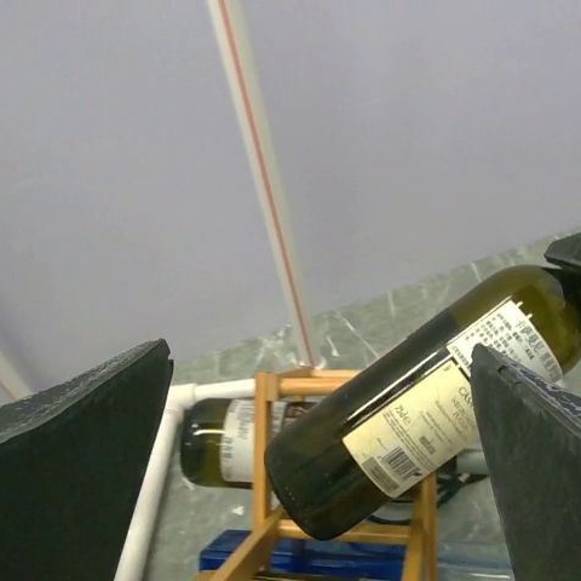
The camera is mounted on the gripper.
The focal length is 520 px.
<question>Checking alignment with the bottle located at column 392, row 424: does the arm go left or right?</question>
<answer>Right</answer>
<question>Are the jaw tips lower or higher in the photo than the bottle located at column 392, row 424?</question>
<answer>Higher</answer>
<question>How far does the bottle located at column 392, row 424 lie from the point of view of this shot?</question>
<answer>About 0.294 meters</answer>
